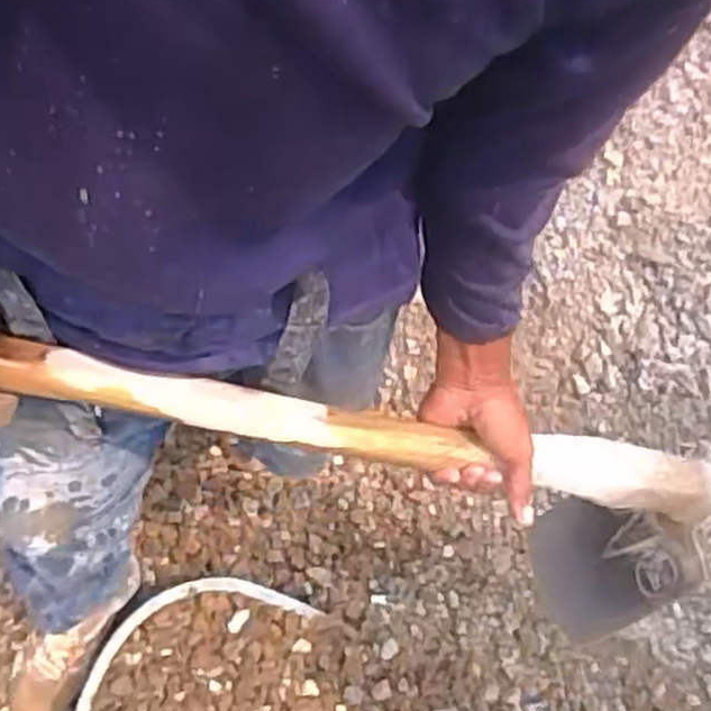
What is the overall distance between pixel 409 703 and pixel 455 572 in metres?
0.20

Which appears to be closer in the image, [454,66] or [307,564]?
[454,66]

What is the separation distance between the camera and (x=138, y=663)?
3.887 feet

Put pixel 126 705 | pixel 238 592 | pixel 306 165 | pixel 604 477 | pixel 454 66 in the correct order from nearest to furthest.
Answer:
1. pixel 454 66
2. pixel 306 165
3. pixel 604 477
4. pixel 126 705
5. pixel 238 592

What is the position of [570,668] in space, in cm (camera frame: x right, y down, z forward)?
(31.8, 46.4, 128.3)

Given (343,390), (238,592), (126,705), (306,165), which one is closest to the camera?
(306,165)

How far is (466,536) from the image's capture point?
1345 mm

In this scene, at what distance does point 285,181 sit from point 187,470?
3.467 ft

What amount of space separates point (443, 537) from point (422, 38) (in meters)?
1.15

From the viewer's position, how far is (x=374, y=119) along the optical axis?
1.080ft

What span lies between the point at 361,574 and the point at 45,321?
947 mm

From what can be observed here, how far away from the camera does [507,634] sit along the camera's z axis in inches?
51.46

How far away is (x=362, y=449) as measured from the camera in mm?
695

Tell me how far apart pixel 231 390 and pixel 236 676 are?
716 millimetres

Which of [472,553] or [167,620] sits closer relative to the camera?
[167,620]

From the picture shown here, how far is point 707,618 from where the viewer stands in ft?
4.07

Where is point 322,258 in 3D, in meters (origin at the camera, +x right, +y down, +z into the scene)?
(-0.019, -0.057, 0.497)

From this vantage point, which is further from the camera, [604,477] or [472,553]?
[472,553]

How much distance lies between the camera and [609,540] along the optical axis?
93.2 centimetres

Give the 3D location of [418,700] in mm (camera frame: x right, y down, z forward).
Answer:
(93, 507, 1278)

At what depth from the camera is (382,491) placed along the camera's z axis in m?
1.39

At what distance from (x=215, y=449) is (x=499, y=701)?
57.8 cm

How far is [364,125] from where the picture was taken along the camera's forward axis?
0.33 metres
